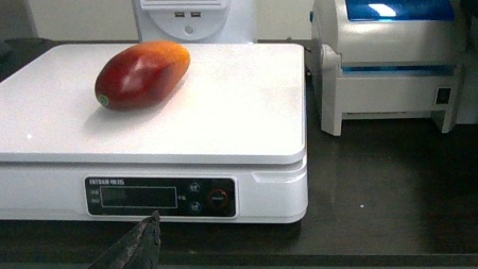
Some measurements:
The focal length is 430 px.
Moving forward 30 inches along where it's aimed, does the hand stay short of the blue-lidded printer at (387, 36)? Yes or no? no
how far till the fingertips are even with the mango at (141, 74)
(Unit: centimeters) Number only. 29.4
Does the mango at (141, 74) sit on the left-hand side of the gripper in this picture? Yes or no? yes
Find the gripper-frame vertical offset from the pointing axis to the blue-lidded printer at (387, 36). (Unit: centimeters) 8.3 down
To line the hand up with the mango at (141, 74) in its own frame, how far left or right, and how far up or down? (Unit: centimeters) 15.3 left; 8.6 down
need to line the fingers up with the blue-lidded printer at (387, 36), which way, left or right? right
